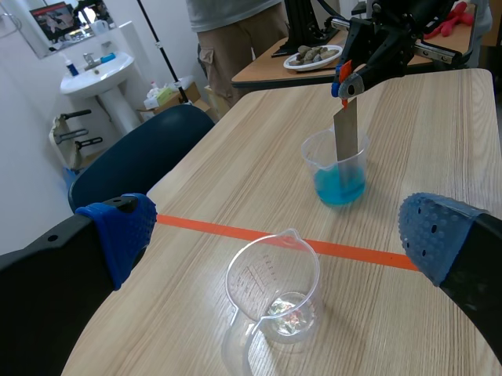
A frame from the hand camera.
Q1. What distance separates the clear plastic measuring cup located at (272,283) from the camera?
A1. 0.364 metres.

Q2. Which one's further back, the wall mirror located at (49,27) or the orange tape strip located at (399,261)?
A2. The wall mirror.

